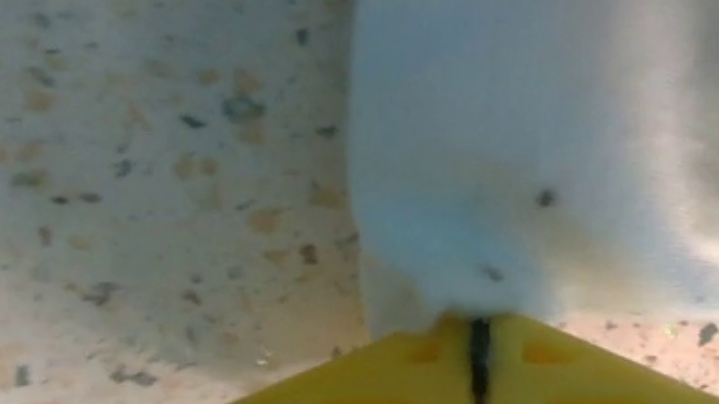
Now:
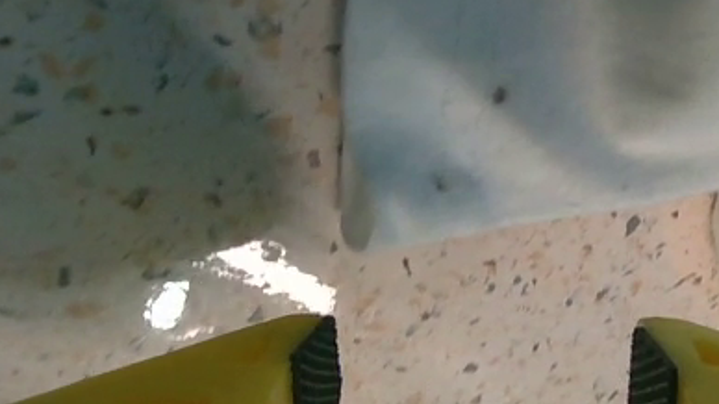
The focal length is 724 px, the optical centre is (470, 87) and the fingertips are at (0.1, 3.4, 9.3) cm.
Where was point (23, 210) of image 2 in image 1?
out of view
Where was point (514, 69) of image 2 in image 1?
[561, 166]
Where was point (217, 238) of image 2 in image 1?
[197, 338]
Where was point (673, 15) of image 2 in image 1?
out of view
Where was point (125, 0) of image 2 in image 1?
[74, 77]
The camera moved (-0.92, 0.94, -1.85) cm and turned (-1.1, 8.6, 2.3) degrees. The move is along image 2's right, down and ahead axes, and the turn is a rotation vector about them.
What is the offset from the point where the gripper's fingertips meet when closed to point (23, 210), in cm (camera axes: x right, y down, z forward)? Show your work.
In image 1: out of view, so can't triangulate
Depth by eye ≈ 8.6 cm
Right of the camera = (x − centre x) × depth ÷ focal length = (23 − 470) × 8.6 ÷ 724 = -5.3 cm
Down from the camera = (y − centre y) × depth ÷ focal length = (210 − 87) × 8.6 ÷ 724 = 1.5 cm
From the fingertips = (right, down, depth) − fingertips = (-5.3, 1.5, 8.6) − (0.1, 3.4, 9.3) = (-5.4, -1.9, -0.7) cm
Between the fingers? no
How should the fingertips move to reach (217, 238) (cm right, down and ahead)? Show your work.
In image 1: (197, 338)
Lens distortion: small
Corrected for the turn = (197, 338) rotated by (1.1, -8.6, -2.3) degrees = (78, 353)
Disparity in x = 78 − 217 = -139 px
Pixels from centre = 78 − 470 = -392 px
Depth = (focal length × move right − pixels from centre × move ahead) ÷ disparity = (724 × (-0.92) − (-392) × (-1.85)) ÷ (-139) = (-666.08 − 725.2) ÷ (-139) = -1391.28 ÷ (-139) = 10.0 cm
Right of the camera = (x − centre x) × depth ÷ focal length = (217 − 470) × 10.0 ÷ 724 = -3.5 cm
Down from the camera = (y − centre y) × depth ÷ focal length = (238 − 87) × 10.0 ÷ 724 = 2.1 cm
From the fingertips = (right, down, depth) − fingertips = (-3.5, 2.1, 10.0) − (0.1, 3.4, 9.3) = (-3.6, -1.3, 0.7) cm
Between the fingers? maybe
